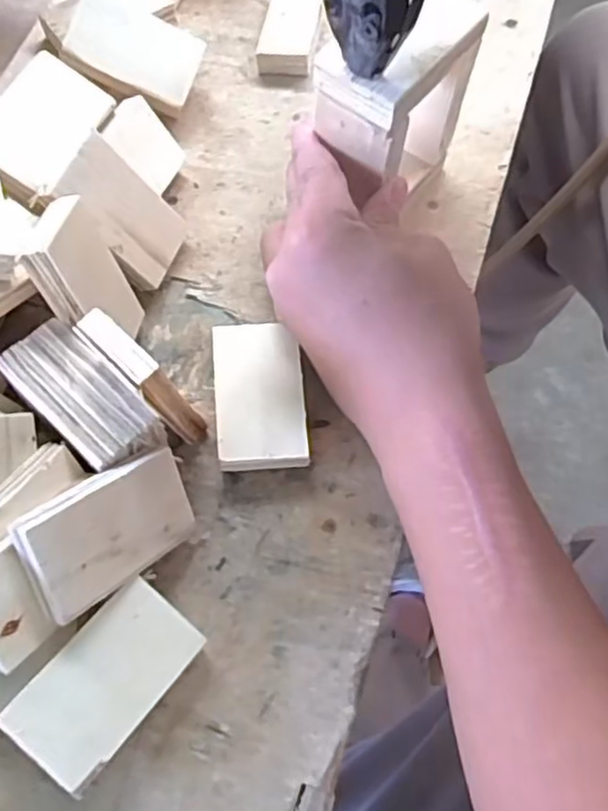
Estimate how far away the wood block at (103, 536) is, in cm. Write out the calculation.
Edge pixels: (31, 582), (184, 488)
True span ≈ 7.2 cm
Span in the image = √((184 - 31)² + (582 - 488)²) = 180 px
Focal length ≈ 690 px
Depth = focal length · true span / span in the image = 690 · 7.2 / 180 = 27.6 cm
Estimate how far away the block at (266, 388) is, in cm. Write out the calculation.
Edge pixels: (255, 324), (265, 470)
True span ≈ 7.0 cm
Span in the image = √((265 - 255)² + (470 - 324)²) = 146 px
Depth = focal length · true span / span in the image = 690 · 7.0 / 146 = 33.1 cm
